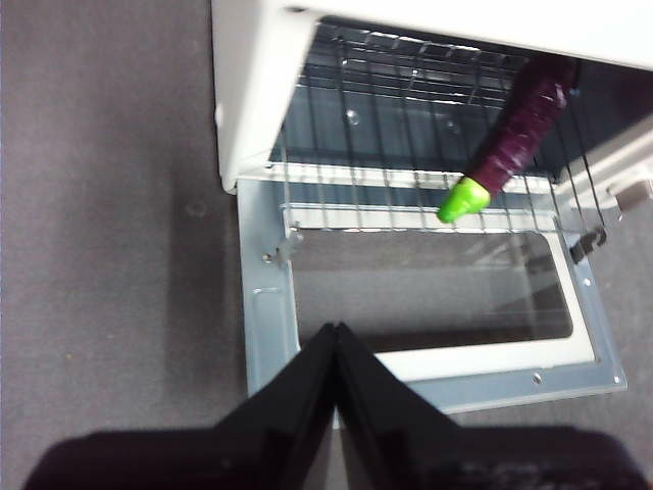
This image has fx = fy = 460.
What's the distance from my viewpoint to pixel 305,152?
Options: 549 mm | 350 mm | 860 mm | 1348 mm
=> 350 mm
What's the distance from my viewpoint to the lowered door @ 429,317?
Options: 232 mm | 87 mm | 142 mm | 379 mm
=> 379 mm
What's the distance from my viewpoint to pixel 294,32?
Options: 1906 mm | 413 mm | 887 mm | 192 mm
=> 192 mm
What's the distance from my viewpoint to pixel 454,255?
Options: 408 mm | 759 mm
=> 408 mm
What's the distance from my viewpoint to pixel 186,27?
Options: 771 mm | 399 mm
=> 399 mm
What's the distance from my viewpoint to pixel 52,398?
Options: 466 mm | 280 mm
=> 280 mm
